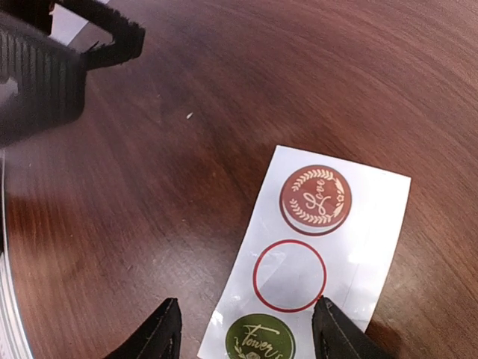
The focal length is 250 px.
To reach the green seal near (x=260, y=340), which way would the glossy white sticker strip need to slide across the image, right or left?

left

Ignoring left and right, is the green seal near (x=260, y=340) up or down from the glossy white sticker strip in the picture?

down

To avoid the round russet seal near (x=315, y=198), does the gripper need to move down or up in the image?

down

